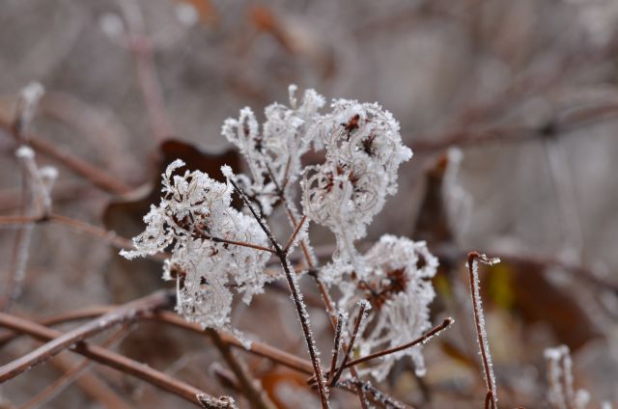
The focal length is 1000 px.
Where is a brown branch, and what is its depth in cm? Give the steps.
Location: (405, 345)
Opposite edges: (345, 367), (454, 321)
Size in pixels = √((454 - 345)² + (367 - 321)²) = 118 px
Actual size ≈ 2.7 cm
Distance from the camera = focal length · actual size / size in pixels = 1000 · 2.7 / 118 = 22.9 cm
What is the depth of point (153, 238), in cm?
23.5
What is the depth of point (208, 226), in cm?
23.6
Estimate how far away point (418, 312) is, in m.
0.268
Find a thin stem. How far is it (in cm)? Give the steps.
Location: (320, 285)
Opposite edges: (269, 171), (366, 408)
Size in pixels = √((366 - 269)² + (408 - 171)²) = 256 px
Actual size ≈ 6.6 cm
Distance from the camera = focal length · actual size / size in pixels = 1000 · 6.6 / 256 = 25.8 cm
